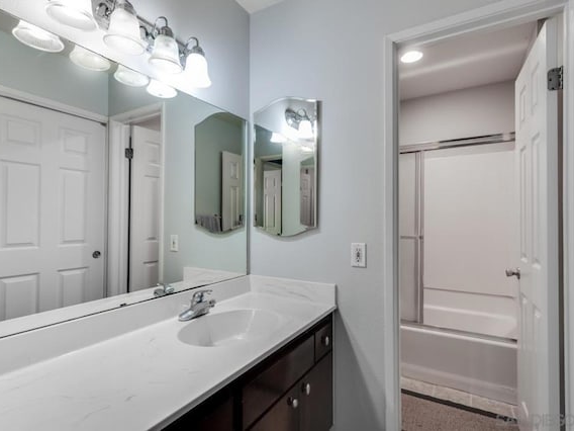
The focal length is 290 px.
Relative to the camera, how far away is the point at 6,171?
86 centimetres

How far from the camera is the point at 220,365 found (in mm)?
852

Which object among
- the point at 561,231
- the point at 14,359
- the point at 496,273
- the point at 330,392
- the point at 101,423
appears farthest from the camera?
the point at 496,273

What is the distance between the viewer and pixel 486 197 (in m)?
2.64

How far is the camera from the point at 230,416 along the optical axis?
0.82m

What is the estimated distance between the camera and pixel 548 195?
3.73 feet

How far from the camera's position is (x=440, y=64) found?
7.21 ft

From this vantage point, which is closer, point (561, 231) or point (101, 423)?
point (101, 423)

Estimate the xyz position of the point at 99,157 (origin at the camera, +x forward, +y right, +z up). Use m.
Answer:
(1.06, -0.68, 0.21)

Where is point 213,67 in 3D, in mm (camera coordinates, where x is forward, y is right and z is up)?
(1553, -392, 797)

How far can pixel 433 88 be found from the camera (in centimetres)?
262

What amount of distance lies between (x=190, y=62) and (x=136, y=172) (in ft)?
1.90

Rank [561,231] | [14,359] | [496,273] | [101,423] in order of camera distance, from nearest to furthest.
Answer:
[101,423] < [14,359] < [561,231] < [496,273]

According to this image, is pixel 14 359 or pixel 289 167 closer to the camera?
pixel 14 359

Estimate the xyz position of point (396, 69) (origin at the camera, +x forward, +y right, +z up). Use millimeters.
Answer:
(1364, 530, 702)

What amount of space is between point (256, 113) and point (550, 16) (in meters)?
1.42

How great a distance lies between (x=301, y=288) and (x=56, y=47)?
4.64 feet

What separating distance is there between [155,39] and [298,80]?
0.73 m

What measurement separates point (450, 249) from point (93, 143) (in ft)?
9.77

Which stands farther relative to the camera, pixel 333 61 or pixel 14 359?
pixel 333 61

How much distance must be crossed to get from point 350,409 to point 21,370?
135 centimetres

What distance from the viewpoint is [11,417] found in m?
0.63

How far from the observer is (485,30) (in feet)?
3.96
